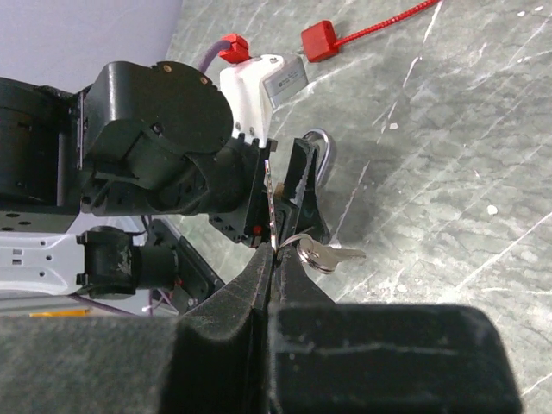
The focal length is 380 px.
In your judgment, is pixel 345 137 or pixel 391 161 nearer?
pixel 391 161

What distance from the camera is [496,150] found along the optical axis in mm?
267

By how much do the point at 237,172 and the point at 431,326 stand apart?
0.875 feet

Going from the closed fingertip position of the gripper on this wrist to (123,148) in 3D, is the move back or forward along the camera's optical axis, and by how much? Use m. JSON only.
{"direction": "forward", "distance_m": 0.052}

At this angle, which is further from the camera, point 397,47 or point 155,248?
point 155,248

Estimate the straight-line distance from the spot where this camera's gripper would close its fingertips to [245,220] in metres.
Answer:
0.156

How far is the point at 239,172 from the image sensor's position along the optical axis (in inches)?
11.58

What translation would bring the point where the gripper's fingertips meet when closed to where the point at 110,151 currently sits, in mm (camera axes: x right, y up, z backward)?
(-89, 47, -53)

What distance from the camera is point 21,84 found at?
0.725ft

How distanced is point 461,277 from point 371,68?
0.687ft

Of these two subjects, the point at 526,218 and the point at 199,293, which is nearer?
the point at 526,218

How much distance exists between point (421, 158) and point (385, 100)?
69 millimetres

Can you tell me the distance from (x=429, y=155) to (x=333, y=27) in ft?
0.621

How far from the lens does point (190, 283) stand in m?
0.531

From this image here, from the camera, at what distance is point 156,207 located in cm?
26.4

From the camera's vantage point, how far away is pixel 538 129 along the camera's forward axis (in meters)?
0.248

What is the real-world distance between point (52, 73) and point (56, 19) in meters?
0.084

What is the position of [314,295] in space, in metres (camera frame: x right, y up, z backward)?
(0.009, -0.021, -0.090)

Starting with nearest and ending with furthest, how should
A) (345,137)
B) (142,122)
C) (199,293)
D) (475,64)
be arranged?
(142,122) < (475,64) < (345,137) < (199,293)

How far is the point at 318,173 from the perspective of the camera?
38.7 centimetres

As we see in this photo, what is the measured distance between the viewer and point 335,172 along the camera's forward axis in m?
0.375

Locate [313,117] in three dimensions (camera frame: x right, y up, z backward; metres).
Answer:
(0.041, 0.097, -0.405)

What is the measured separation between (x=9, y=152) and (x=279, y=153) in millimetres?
281

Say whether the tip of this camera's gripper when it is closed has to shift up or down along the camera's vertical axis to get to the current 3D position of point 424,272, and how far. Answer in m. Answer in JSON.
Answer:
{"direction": "down", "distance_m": 0.035}

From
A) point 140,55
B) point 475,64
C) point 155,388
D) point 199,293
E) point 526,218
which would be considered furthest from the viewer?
point 140,55

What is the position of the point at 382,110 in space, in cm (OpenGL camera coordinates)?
(9.9, 8.9, -34.2)

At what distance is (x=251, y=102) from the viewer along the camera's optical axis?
279 mm
